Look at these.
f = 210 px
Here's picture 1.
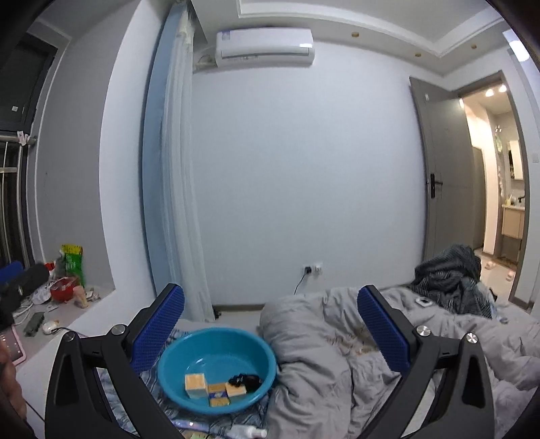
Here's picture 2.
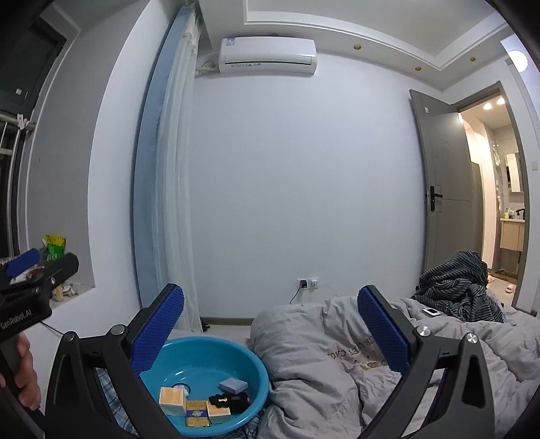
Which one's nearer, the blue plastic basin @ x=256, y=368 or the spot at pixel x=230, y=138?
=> The blue plastic basin @ x=256, y=368
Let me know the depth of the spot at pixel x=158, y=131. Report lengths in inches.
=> 33.7 in
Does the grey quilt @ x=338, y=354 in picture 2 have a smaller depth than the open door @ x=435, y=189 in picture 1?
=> Yep
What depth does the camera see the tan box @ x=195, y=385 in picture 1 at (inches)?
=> 16.5 in
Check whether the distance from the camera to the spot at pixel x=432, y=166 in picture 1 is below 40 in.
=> Nope
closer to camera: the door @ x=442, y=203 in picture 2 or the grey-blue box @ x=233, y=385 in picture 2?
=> The grey-blue box
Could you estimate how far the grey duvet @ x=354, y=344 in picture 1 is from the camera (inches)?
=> 21.8 in
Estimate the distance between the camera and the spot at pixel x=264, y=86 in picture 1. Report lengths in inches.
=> 56.1 in
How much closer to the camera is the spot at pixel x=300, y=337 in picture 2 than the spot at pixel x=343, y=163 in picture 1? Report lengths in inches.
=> 40.7 in
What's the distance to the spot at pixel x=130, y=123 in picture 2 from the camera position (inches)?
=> 32.1 in
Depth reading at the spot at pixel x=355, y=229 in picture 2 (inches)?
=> 60.7 in
